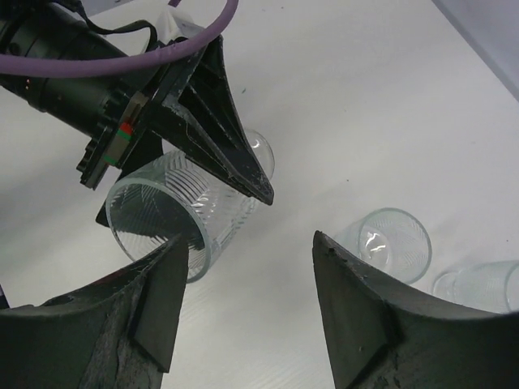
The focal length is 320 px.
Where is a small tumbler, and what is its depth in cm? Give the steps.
Pixel: (209, 206)
Edge pixels: (119, 181), (224, 249)
Apparent size = sqrt((224 - 119)^2 + (249 - 181)^2) = 125 px
True size: about 7.4 cm
Depth = focal length * true size / apparent size = 320 * 7.4 / 125 = 18.9 cm
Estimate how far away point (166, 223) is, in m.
0.209
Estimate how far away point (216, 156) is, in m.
0.163
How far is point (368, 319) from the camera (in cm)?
7.7
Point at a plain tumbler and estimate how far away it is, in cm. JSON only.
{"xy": [487, 287], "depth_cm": 28.6}
